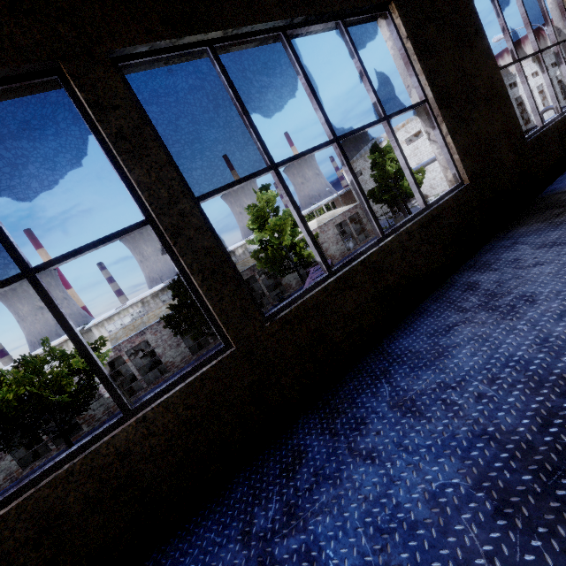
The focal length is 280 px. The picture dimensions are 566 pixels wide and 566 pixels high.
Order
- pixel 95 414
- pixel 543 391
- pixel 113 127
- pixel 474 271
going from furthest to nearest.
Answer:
pixel 95 414
pixel 474 271
pixel 113 127
pixel 543 391

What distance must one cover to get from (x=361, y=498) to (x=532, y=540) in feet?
2.63

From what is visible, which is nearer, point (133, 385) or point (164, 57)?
point (164, 57)

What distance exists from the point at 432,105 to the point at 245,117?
290cm

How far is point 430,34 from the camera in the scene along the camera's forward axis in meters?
4.04

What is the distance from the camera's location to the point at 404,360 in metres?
2.68

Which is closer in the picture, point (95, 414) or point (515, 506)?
point (515, 506)

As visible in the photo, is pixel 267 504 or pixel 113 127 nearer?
pixel 267 504

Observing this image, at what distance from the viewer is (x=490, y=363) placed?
212 centimetres

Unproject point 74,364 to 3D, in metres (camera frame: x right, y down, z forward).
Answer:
(-11.11, 4.36, 15.09)

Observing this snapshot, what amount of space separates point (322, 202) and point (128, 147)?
74.8 metres

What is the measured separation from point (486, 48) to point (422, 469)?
20.6 ft

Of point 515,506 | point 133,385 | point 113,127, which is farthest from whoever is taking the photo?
point 133,385

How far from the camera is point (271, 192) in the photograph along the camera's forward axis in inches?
810

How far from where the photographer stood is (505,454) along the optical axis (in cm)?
151

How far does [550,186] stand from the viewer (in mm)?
5098

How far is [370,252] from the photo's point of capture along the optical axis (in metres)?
3.29

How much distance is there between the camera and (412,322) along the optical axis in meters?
3.24

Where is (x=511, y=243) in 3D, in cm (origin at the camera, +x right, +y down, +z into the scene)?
(306, -53, 378)

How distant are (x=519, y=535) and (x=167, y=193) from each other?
295 cm

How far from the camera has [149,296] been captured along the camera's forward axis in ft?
137

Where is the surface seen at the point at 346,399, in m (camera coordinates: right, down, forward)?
(0.58, 1.07, 2.60)

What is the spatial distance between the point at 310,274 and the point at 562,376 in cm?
1537
